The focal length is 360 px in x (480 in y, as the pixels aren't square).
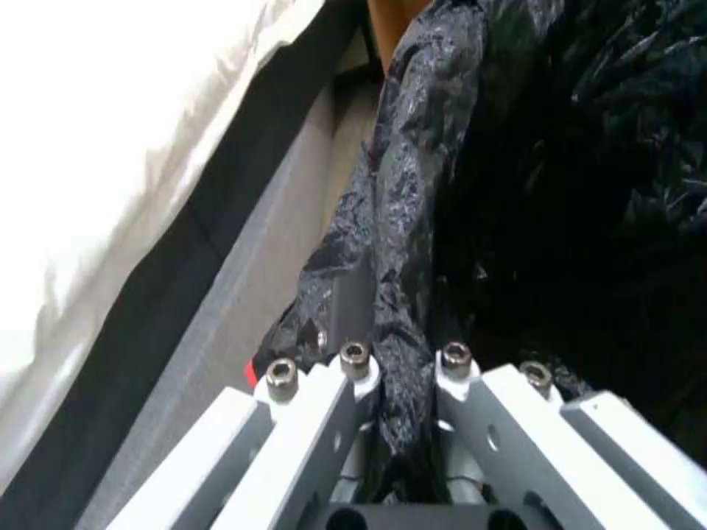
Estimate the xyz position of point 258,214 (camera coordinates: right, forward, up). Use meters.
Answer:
(-0.157, 0.579, 0.065)

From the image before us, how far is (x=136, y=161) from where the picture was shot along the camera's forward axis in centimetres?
34.3

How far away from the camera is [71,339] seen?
30.2 centimetres

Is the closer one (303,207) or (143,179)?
(143,179)

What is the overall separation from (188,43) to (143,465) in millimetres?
355

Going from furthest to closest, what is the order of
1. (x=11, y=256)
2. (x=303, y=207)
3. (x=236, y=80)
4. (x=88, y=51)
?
(x=303, y=207), (x=236, y=80), (x=88, y=51), (x=11, y=256)

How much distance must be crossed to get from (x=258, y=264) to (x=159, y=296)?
0.153 meters

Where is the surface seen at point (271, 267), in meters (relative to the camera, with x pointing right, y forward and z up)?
(-0.133, 0.569, 0.000)

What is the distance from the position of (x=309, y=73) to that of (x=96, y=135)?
512mm

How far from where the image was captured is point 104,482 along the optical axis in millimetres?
348

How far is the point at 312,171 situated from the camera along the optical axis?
0.771 m

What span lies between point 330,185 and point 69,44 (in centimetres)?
63.6

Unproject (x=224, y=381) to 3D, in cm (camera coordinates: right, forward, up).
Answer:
(-16.8, 46.0, -11.0)

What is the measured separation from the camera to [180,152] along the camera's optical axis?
0.393 metres

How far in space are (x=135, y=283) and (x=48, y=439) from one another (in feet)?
0.419

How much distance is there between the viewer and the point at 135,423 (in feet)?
1.245

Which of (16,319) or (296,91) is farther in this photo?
(296,91)

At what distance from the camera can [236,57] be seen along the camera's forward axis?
490 millimetres

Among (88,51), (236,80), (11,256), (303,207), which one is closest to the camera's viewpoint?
(11,256)

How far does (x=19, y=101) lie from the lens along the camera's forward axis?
27.0cm

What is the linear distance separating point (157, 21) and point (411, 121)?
37.5 cm

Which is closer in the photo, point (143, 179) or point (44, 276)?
point (44, 276)

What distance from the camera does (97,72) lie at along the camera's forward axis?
322 millimetres
